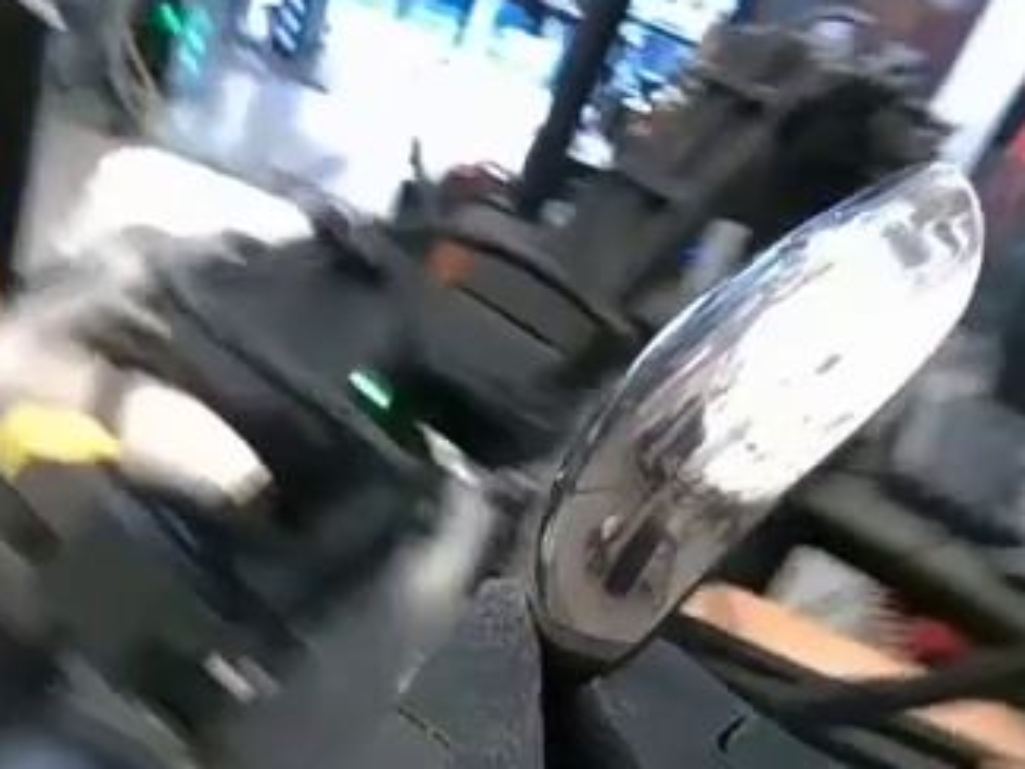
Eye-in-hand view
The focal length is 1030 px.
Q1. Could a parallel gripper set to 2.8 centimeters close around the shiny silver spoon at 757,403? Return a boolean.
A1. True

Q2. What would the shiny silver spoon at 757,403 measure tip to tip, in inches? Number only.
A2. 2.2

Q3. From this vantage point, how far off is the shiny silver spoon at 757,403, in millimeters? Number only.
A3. 88

